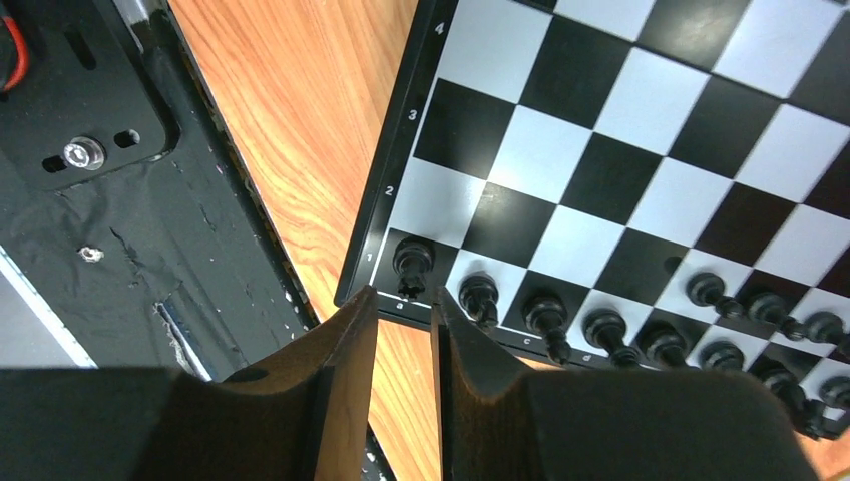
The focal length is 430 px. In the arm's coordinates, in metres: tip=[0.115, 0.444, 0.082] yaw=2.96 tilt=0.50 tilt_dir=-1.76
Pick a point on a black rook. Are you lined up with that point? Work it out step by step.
Black rook: at (412, 263)
Where the gripper would land: (406, 250)
Gap right in the image ≈ 0.003 m
Gap up in the image ≈ -0.006 m
Image right, in the arm's axes = (cos(yaw), sin(yaw)) = (cos(2.96), sin(2.96)) = (-0.984, 0.181)
Image up, in the arm's axes = (-sin(yaw), cos(yaw)) = (-0.181, -0.984)
Move = gap right × image right + gap up × image up = 0.003 × (-0.984, 0.181) + (-0.006) × (-0.181, -0.984) = (-0.002, 0.006) m
Target = tip + move = (0.115, 0.444) + (-0.002, 0.006) = (0.113, 0.450) m
Distance to move = √((-0.002)² + 0.006²) = 0.006 m
Lined up (within 0.02 m)? 0.006 < 0.02, so yes
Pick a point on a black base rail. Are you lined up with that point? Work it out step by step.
Black base rail: at (90, 151)
Where the gripper would land: (406, 250)
Gap right in the image ≈ -0.129 m
Gap up in the image ≈ 0.041 m
Image right, in the arm's axes = (cos(yaw), sin(yaw)) = (cos(2.96), sin(2.96)) = (-0.984, 0.181)
Image up, in the arm's axes = (-sin(yaw), cos(yaw)) = (-0.181, -0.984)
Move = gap right × image right + gap up × image up = -0.129 × (-0.984, 0.181) + 0.041 × (-0.181, -0.984) = (0.120, -0.064) m
Target = tip + move = (0.115, 0.444) + (0.120, -0.064) = (0.235, 0.380) m
Distance to move = √(0.120² + (-0.064)²) = 0.136 m
Lined up (within 0.02 m)? 0.136 ≥ 0.02, so no
